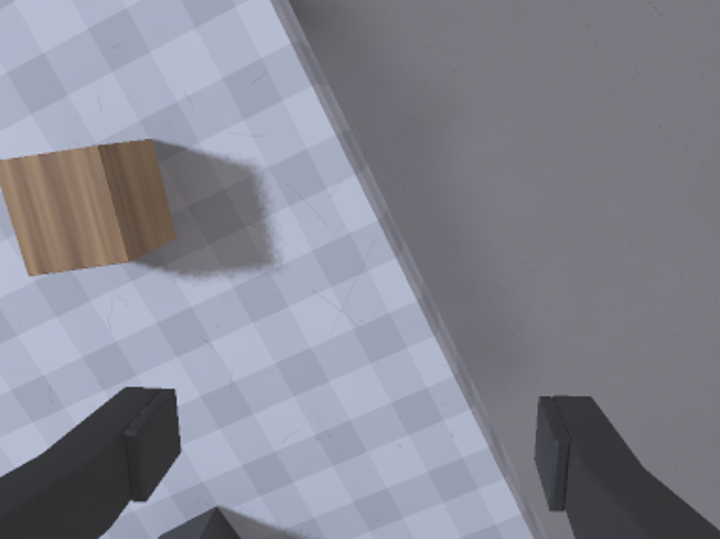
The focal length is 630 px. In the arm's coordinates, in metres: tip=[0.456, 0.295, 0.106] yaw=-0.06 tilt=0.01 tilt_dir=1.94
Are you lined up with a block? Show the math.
Block: at (87, 205)
Where the gripper would land: (393, 263)
Gap right in the picture ~ -0.090 m
Gap up in the picture ~ 0.025 m
Picture right, in the arm's axes = (cos(yaw), sin(yaw)) = (cos(-0.06), sin(-0.06)) = (0.998, -0.060)
Picture up, in the arm's axes = (-sin(yaw), cos(yaw)) = (0.060, 0.998)
Move = gap right * picture right + gap up * picture up = -0.090 * (0.998, -0.060) + 0.025 * (0.060, 0.998) = (-0.088, 0.030) m
Target = tip + move = (0.456, 0.295) + (-0.088, 0.030) = (0.368, 0.325) m
Distance to move = sqrt((-0.088)**2 + 0.030**2) = 0.093 m
Lined up (within 0.02 m)? 0.093 >= 0.02, so no
